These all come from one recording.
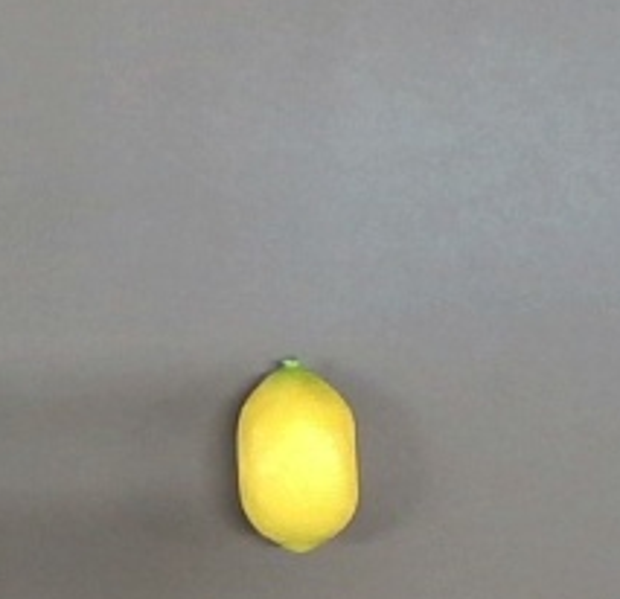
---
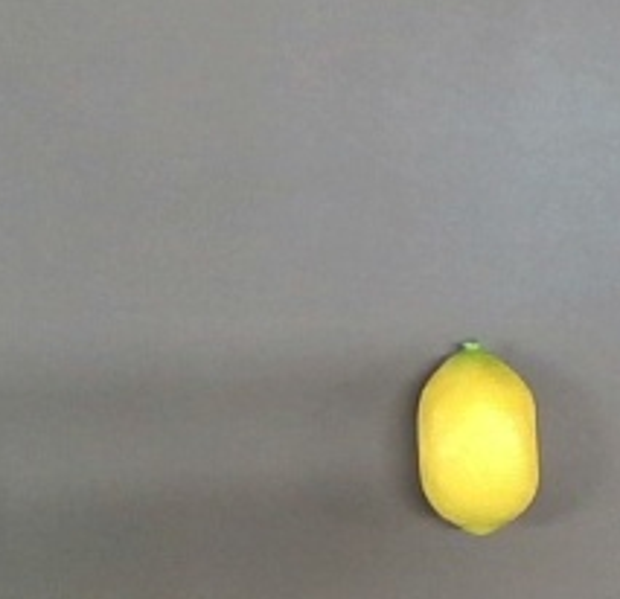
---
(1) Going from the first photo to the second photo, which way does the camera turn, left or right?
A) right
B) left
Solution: B)
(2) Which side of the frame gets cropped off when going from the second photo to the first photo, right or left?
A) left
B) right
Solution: A)
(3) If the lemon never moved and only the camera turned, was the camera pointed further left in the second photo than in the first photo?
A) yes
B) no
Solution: A)
